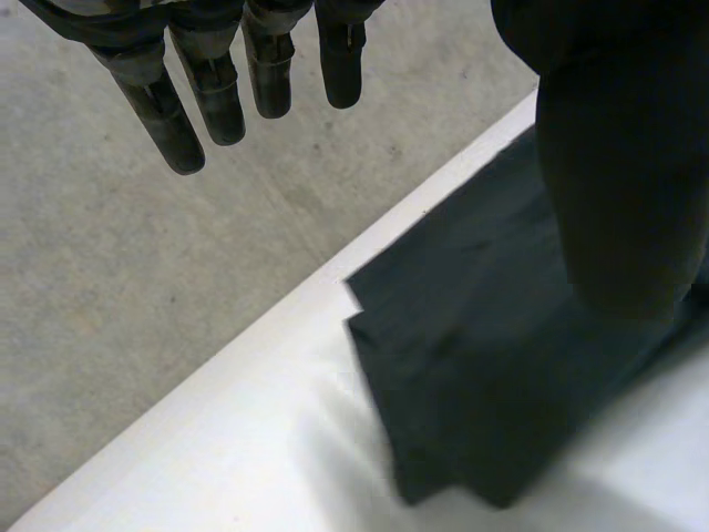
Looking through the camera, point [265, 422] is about 363 mm away.
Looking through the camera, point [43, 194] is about 538 mm away.
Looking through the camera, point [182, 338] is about 614 mm away.
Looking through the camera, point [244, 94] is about 624 mm away.
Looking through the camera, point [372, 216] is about 720 mm away.
